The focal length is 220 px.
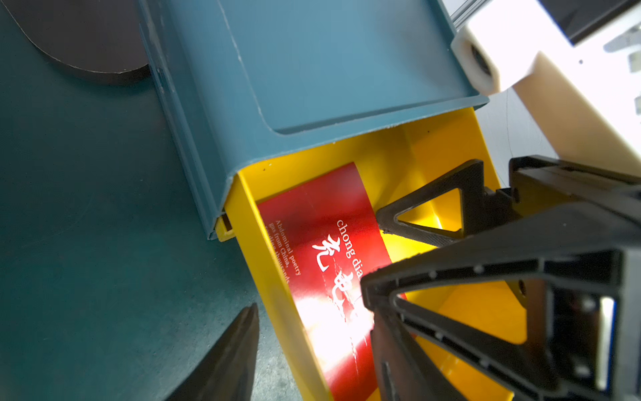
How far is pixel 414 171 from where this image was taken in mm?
212

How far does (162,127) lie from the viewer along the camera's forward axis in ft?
0.849

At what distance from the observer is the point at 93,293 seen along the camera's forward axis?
7.91 inches

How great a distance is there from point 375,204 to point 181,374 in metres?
0.236

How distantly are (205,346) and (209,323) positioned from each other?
1.9cm

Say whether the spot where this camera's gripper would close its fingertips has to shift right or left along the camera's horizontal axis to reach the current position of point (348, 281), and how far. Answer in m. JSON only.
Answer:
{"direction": "right", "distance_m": 0.020}

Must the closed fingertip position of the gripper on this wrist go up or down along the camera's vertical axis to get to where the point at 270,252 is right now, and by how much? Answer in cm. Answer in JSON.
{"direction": "up", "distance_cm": 3.0}

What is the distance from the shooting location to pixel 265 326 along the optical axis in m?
0.256

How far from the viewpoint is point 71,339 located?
0.617 feet

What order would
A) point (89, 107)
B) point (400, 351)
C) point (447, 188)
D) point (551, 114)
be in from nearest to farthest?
point (400, 351)
point (551, 114)
point (447, 188)
point (89, 107)

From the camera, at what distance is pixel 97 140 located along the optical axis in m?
0.229

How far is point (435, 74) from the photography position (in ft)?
0.449

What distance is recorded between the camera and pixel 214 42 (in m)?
0.071

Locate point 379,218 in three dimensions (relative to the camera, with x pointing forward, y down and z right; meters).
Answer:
(0.173, 0.017, 0.048)

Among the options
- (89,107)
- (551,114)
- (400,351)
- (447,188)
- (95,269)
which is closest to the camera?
(400,351)

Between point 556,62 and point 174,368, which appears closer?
point 556,62

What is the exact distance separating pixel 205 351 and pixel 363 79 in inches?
10.60

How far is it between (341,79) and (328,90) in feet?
0.036

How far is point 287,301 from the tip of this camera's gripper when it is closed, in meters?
0.018

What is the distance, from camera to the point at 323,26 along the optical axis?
0.331 ft

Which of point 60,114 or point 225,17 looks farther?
point 60,114

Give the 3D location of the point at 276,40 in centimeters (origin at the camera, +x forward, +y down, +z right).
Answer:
(8.4, -5.3, -1.5)

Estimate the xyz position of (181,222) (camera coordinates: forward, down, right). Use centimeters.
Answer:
(24.5, 2.9, -14.9)

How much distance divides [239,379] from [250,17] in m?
0.118

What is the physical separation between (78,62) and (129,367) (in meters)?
0.280

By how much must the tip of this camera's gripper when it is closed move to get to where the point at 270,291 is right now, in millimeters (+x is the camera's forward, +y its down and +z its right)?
(6, -9, -21)
